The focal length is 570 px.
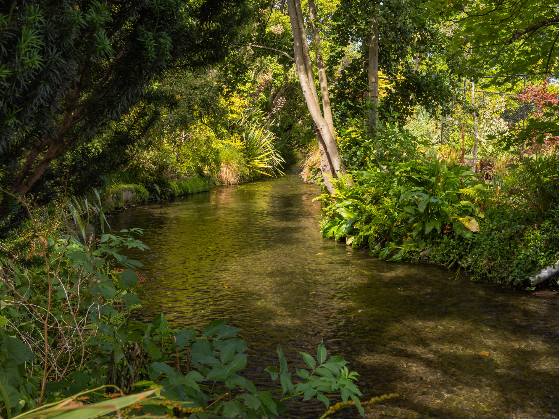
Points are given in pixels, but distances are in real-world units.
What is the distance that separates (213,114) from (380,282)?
8609 mm

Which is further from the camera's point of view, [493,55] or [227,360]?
[493,55]

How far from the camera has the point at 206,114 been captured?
48.4ft

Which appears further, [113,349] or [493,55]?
[493,55]

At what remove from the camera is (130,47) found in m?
2.85

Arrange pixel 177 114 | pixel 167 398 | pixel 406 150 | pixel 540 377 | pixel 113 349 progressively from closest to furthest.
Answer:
pixel 167 398 → pixel 113 349 → pixel 540 377 → pixel 406 150 → pixel 177 114

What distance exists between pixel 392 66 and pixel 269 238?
4280 millimetres

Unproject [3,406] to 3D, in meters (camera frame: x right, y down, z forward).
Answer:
(-0.81, 0.58, 1.96)

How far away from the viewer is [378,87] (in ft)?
38.0

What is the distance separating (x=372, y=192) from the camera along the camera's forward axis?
31.0 feet

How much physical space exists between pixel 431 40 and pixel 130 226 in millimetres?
7088

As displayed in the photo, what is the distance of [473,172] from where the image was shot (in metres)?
9.34

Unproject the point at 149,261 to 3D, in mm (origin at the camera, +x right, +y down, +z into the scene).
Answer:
(-1762, 690, 8530)

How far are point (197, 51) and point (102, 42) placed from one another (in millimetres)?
1034

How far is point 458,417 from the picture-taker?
12.5 feet

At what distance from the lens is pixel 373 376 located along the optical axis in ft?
14.8

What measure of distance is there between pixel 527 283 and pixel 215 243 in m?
5.11

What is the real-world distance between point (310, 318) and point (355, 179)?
475 centimetres

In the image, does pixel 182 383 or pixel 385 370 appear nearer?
pixel 182 383

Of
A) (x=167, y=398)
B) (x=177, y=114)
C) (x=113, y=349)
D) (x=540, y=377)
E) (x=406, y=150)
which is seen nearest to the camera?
(x=167, y=398)

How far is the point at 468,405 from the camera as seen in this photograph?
3.96 meters

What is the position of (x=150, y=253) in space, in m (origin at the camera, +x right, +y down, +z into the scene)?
(-1.85, 0.62, 9.04)

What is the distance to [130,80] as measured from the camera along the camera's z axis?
2895 mm
